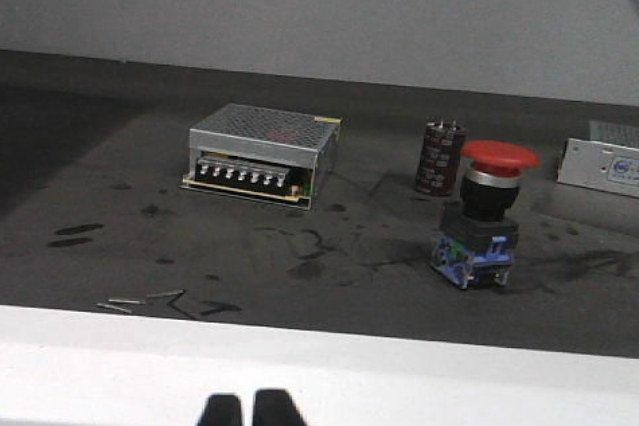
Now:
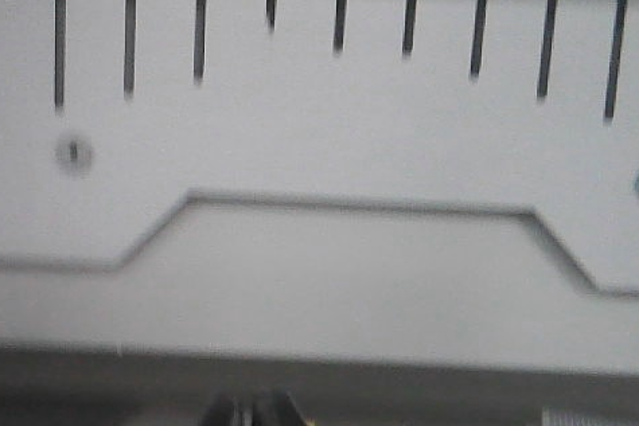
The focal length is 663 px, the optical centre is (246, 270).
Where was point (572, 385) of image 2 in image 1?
[615, 113]
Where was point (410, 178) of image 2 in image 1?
out of view
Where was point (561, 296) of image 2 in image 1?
[622, 15]
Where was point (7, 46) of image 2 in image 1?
out of view
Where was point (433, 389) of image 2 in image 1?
[466, 108]
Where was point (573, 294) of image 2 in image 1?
[636, 14]
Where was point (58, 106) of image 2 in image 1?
out of view
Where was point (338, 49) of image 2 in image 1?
out of view
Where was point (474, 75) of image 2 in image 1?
out of view
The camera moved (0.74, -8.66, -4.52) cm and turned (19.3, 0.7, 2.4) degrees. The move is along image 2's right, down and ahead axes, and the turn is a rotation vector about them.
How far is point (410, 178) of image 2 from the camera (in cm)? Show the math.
In image 1: out of view, so can't triangulate
Estimated depth ≈ 96.1 cm
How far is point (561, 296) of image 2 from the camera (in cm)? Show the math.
In image 1: (622, 15)
Lens distortion: small
Corrected for the turn = (622, 15) rotated by (-19.3, -0.7, -2.4) degrees = (580, 237)
Parallax in y = 237 − 296 = -59 px
Pixels from centre = 237 − 270 = -33 px
Depth = (focal length × move down − pixels from centre × move ahead) / parallax = (663 × (-8.66) − (-33) × (-4.52)) / (-59) = (-5741.58 − 149.16) / (-59) = -5890.74 / (-59) = 99.8 cm
